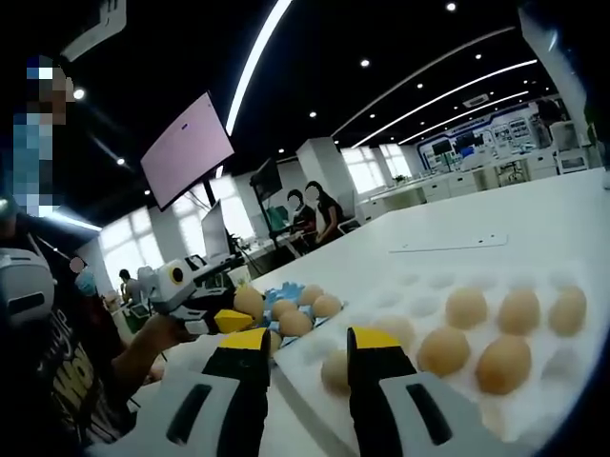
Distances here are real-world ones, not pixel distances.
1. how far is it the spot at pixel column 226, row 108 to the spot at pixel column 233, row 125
Roughly 0.32 m.
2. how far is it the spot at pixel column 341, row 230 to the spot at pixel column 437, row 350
Roughly 2.26 m.
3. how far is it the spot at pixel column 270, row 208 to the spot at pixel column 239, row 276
Roughly 1.48 m.
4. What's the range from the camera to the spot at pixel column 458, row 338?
Roughly 0.09 m.
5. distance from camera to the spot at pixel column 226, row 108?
Roughly 2.32 m.
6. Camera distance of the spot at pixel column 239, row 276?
Roughly 0.60 m.
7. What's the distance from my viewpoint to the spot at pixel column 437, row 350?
Roughly 0.10 m.
